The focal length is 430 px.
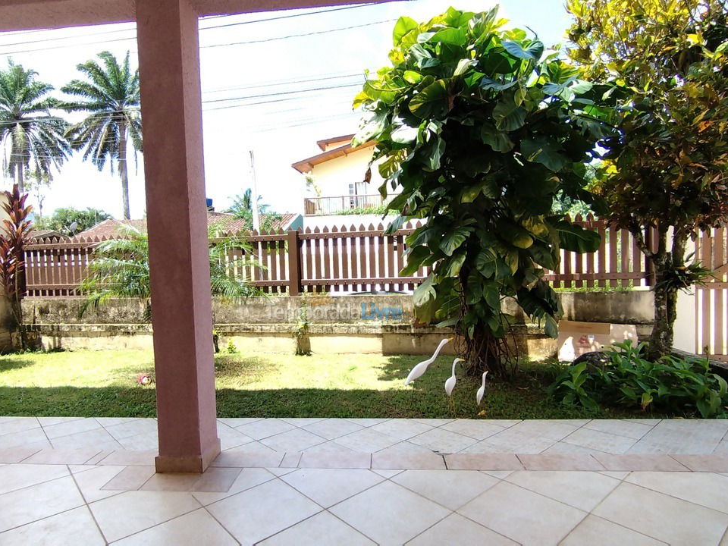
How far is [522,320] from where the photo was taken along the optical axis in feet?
17.3

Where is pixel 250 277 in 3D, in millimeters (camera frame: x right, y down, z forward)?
(-1633, 59, 6096)

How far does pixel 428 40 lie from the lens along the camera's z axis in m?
3.46

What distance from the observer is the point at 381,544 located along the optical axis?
1.78m

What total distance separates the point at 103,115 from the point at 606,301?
29.3m

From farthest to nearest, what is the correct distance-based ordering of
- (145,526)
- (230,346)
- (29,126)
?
(29,126) > (230,346) > (145,526)

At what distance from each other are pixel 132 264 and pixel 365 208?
13771 mm

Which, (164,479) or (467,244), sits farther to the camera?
(467,244)

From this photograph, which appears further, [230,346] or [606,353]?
[230,346]

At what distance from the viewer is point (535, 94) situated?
336 centimetres

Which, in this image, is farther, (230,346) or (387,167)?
(230,346)

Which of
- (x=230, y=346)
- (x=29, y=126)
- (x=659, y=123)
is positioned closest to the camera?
(x=659, y=123)

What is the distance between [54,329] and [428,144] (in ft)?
20.6

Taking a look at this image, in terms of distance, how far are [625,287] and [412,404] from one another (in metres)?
3.10

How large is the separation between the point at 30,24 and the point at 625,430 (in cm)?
454

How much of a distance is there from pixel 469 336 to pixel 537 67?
2.34 metres

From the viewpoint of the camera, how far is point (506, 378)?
13.4 ft

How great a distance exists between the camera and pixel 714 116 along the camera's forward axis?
3.37m

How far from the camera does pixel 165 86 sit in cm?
224

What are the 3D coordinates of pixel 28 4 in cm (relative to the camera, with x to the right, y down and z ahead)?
(-182, -146, 223)

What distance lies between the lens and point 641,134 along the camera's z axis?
3.66m

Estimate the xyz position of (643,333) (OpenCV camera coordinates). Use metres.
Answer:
(3.07, 0.66, 4.97)

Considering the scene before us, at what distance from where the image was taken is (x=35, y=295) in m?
6.58
